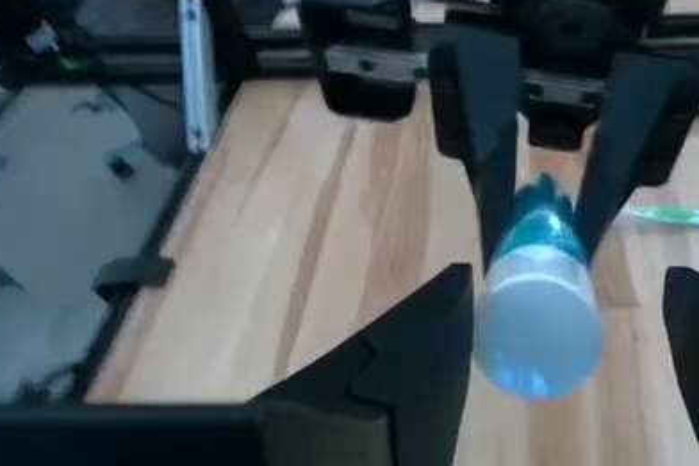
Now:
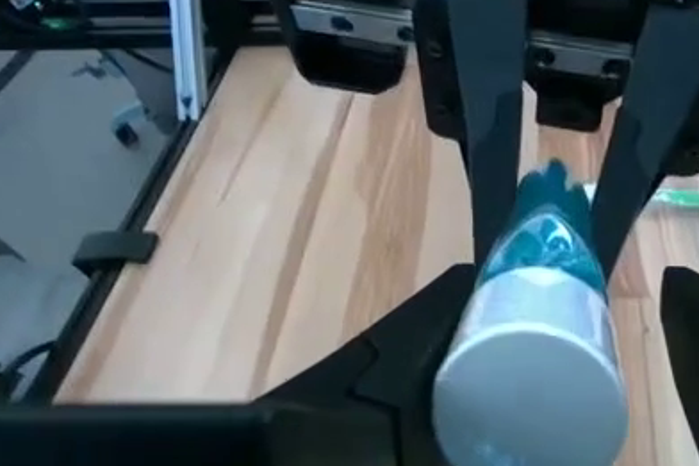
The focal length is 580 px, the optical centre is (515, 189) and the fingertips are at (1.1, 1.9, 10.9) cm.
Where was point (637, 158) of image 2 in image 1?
[611, 170]
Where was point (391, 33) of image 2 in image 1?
[407, 72]
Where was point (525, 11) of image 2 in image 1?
[518, 56]
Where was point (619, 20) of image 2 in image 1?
[593, 60]
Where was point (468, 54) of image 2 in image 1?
[473, 91]
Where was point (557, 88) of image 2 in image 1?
[545, 116]
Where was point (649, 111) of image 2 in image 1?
[620, 133]
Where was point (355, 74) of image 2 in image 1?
[374, 106]
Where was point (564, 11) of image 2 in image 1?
[548, 54]
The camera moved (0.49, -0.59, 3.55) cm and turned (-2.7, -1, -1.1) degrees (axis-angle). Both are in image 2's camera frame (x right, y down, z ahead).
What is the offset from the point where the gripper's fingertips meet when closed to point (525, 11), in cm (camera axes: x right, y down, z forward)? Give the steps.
Match in image 1: (518, 56)
Lens distortion: small
With the camera's turn undone = (518, 56) rotated by (2.7, 1, 1.1) degrees = (531, 27)
Shift in y = 27 - 11 = 16 px
Pixels from centre = 27 - 189 = -162 px
Depth = (focal length * move down - pixels from centre * move ahead) / shift = (580 * (-0.59) - (-162) * 3.55) / 16 = (-342.2 - (-575.1)) / 16 = 232.9 / 16 = 14.6 cm
Right of the camera = (x - centre x) * depth / focal length = (525 - 515) * 14.6 / 580 = 0.3 cm
Down from the camera = (y - centre y) * depth / focal length = (11 - 189) * 14.6 / 580 = -4.5 cm
Offset = (right, down, depth) - fingertips = (0.3, -4.5, 14.6) - (1.1, 1.9, 10.9) = (-0.8, -6.4, 3.7) cm
Between the fingers? no
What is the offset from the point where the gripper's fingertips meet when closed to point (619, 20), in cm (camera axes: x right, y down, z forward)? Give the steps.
Match in image 1: (593, 60)
Lens distortion: small, but the shift is too small to rely on once the turn is undone
Depth by eye: about 16.1 cm
Right of the camera = (x - centre x) * depth / focal length = (619 - 515) * 16.1 / 580 = 2.9 cm
Down from the camera = (y - centre y) * depth / focal length = (20 - 189) * 16.1 / 580 = -4.7 cm
Offset = (right, down, depth) - fingertips = (2.9, -4.7, 16.1) - (1.1, 1.9, 10.9) = (1.8, -6.6, 5.2) cm
Between the fingers? no
